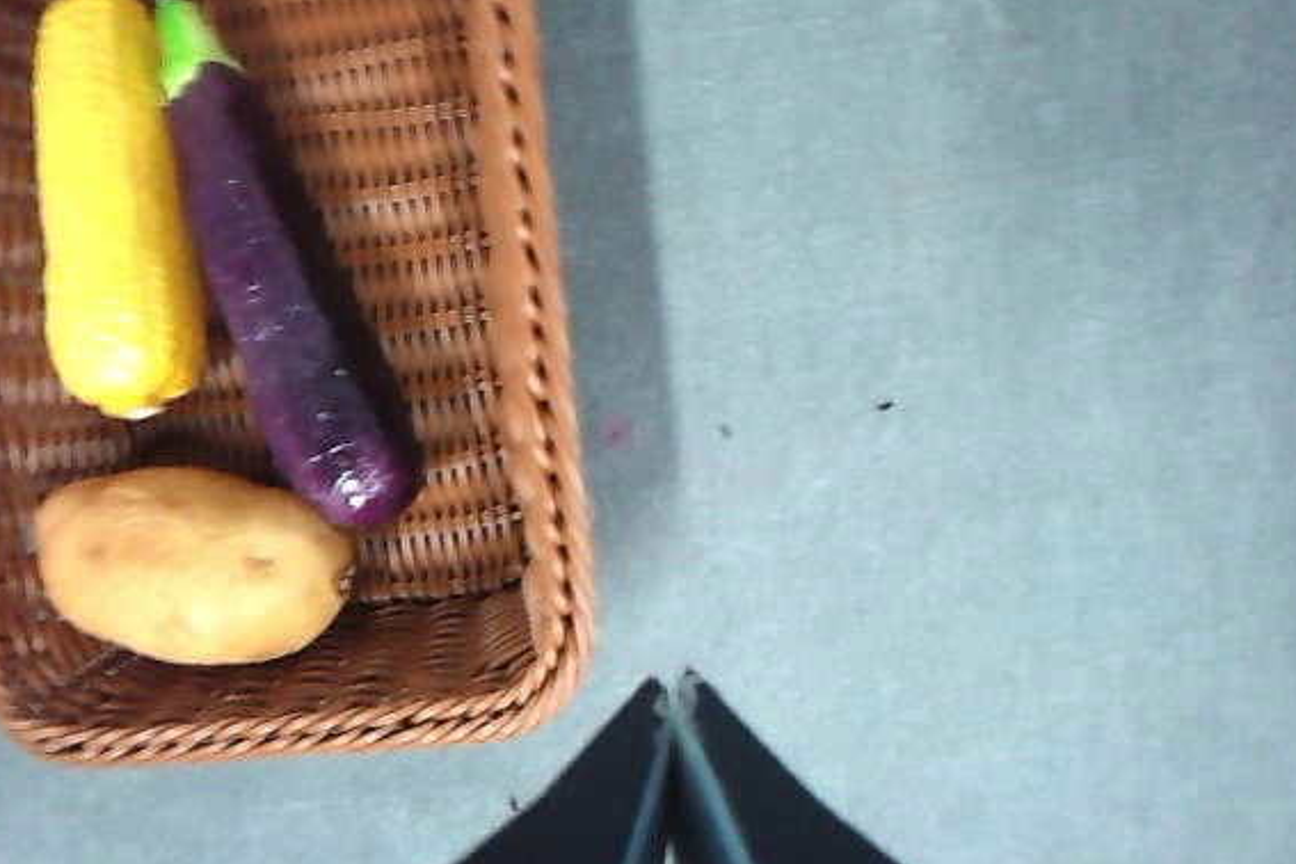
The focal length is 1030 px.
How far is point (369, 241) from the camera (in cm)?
34.1
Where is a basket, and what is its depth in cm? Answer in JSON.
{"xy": [444, 300], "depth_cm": 34.3}
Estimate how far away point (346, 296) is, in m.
0.318
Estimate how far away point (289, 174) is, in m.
0.316
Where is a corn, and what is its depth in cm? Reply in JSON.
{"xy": [110, 197], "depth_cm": 29.9}
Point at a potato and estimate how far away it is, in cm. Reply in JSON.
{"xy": [193, 563], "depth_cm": 29.8}
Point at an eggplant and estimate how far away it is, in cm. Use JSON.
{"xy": [280, 298], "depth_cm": 30.1}
